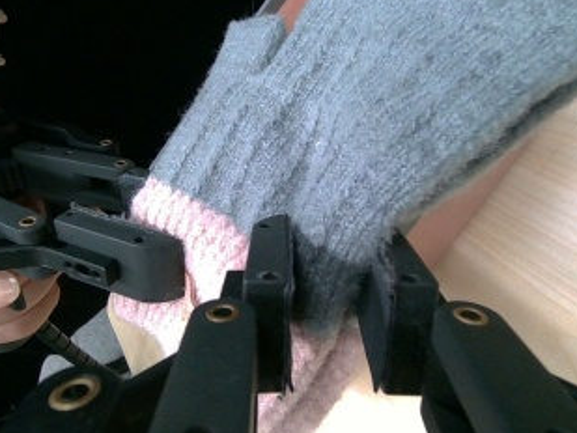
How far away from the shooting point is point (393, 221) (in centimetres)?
8.1

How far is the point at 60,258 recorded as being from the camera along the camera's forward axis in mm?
126

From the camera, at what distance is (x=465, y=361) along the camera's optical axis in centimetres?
5.6

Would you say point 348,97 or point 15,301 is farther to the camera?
point 15,301

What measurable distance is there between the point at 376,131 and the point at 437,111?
0.041 feet

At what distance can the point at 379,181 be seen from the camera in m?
0.08

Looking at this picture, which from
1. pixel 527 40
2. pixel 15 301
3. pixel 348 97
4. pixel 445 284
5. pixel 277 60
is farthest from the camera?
pixel 445 284

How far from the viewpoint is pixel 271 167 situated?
0.10 m

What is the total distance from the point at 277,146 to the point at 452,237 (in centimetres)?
17.4

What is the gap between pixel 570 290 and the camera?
206 millimetres

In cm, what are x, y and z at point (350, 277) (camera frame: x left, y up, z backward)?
(-1.3, -1.3, -8.6)

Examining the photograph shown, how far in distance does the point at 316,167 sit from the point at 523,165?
19.9 cm

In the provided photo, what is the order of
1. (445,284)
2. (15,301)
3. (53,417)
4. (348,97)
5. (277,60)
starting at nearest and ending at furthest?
1. (53,417)
2. (348,97)
3. (277,60)
4. (15,301)
5. (445,284)

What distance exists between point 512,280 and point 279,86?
18.2cm

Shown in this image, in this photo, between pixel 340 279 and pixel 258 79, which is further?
pixel 258 79

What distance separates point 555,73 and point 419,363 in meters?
0.06

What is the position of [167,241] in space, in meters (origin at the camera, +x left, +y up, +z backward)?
(0.038, -0.008, -0.127)

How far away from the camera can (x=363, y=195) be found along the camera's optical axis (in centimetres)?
8.3

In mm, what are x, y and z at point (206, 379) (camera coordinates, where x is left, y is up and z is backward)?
(10, -20, -50)

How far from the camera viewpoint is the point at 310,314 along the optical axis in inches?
3.51

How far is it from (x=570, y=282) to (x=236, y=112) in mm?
194

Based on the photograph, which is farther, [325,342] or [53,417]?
[325,342]

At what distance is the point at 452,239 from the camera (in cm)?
24.5
